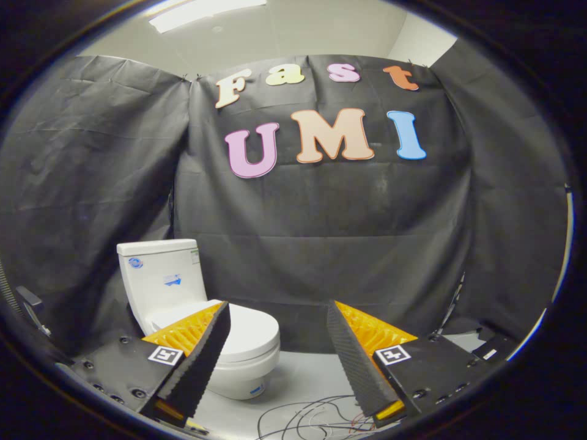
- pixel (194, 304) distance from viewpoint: 71.2 centimetres
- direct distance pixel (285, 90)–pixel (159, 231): 107.3 centimetres
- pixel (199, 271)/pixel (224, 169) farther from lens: Pixel (224, 169)
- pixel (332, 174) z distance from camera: 82.2 centimetres
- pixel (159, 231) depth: 87.9 centimetres
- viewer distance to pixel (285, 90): 84.0 centimetres
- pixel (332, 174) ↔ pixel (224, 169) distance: 53.9 centimetres
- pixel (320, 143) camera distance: 81.4 centimetres
